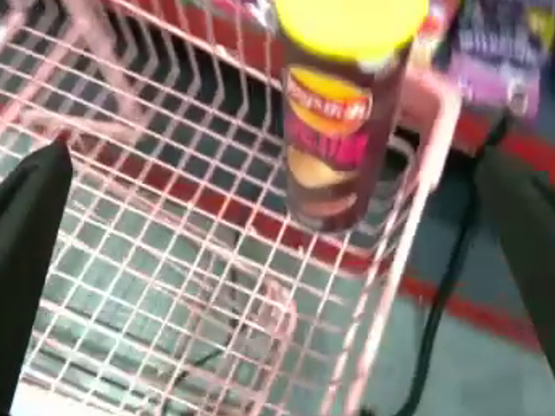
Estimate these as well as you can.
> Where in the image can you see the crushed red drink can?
I don't see a crushed red drink can.
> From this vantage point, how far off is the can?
~26.6 centimeters
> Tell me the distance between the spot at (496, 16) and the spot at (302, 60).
~49.5 centimeters
